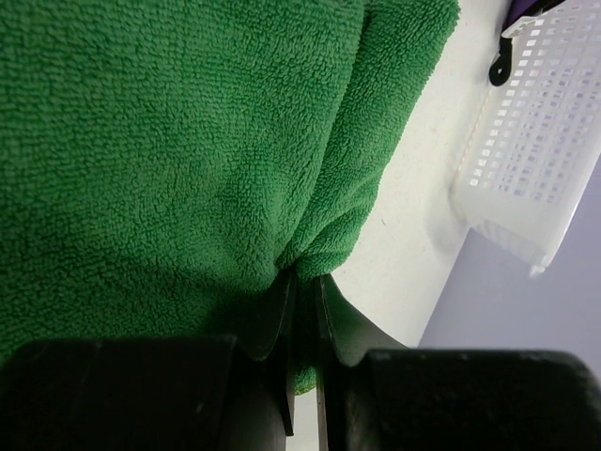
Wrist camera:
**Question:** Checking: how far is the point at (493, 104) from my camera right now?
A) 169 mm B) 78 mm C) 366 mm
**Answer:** C)

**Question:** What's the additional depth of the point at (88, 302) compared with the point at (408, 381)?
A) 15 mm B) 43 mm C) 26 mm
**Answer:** B)

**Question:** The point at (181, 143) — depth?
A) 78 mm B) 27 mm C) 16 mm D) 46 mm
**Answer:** A)

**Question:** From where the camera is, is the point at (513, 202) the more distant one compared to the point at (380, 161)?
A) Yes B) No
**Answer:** A)

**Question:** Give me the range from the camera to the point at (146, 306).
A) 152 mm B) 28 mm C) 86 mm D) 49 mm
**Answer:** C)

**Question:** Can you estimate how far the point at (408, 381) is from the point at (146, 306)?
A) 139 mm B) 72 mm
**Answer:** B)

